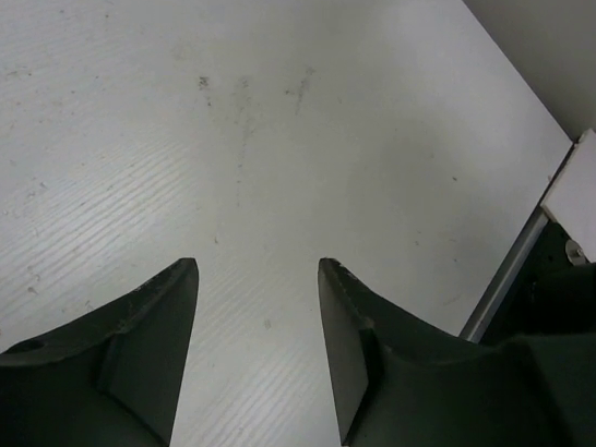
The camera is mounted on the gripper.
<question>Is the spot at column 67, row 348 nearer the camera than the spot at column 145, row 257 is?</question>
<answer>yes</answer>
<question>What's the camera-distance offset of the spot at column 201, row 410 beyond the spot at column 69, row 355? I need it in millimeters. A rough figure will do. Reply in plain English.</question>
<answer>Just about 165 mm.</answer>
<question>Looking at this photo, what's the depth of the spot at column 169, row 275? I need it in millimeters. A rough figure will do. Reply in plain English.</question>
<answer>I'd say 122 mm.</answer>
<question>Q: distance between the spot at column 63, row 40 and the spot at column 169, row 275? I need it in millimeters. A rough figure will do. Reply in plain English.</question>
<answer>It's about 214 mm.</answer>
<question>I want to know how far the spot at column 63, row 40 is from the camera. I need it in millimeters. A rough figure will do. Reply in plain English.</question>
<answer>That's 253 mm.</answer>
